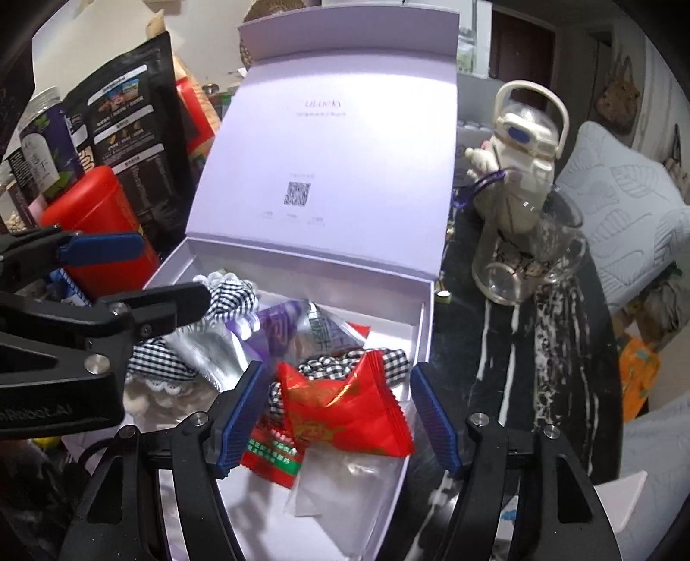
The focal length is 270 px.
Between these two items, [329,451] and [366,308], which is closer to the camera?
[329,451]

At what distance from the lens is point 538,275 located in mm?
179

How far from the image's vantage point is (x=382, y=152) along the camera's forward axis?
0.574ft

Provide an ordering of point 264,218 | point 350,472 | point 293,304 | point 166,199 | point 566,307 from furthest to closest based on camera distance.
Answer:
point 166,199, point 566,307, point 264,218, point 293,304, point 350,472

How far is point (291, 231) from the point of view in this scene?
0.626 feet

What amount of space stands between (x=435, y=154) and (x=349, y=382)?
165 mm

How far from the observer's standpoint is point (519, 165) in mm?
213

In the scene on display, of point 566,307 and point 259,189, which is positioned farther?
point 566,307

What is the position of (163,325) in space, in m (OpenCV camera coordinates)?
(-0.064, 0.011, 0.081)

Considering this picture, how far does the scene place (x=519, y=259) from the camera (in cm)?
17.7

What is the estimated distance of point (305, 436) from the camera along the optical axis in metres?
0.114

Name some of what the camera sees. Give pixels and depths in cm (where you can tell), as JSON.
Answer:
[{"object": "red foil packet", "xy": [345, 410], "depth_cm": 10.5}, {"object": "clear plastic bag", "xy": [345, 478]}]

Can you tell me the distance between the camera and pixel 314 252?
188mm

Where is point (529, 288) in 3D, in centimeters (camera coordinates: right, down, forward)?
(17.4, -0.5, 19.8)

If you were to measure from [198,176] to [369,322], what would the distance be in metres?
0.241

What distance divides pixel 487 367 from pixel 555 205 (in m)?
0.186

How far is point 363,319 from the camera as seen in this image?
217mm

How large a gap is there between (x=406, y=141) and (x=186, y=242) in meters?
0.210
